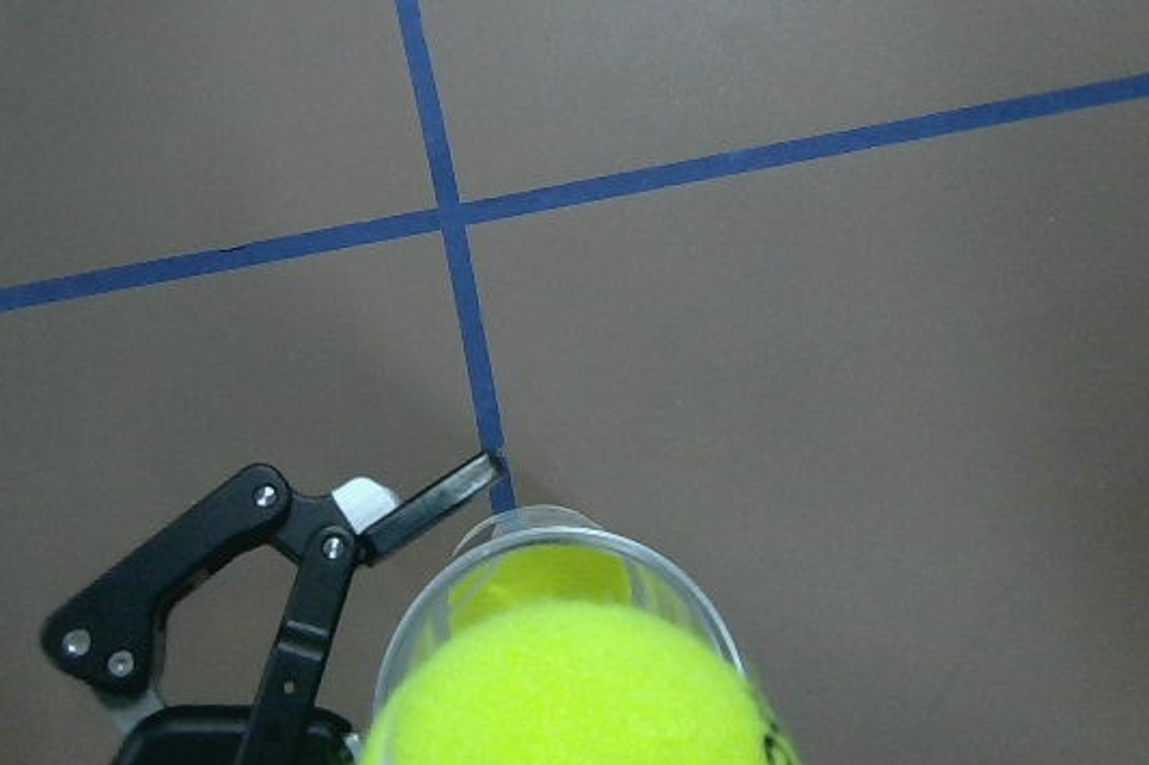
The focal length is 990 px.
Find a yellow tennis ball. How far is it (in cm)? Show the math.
Position in the image: (570, 720)
Edge pixels: (376, 722), (772, 722)
Apparent span = 772 - 376 = 396 px
True span ≈ 5.5 cm
Distance from the camera = focal length · true span / apparent span = 990 · 5.5 / 396 = 13.8 cm
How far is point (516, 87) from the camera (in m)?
0.434
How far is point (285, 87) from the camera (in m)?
0.435
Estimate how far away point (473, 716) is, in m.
0.129
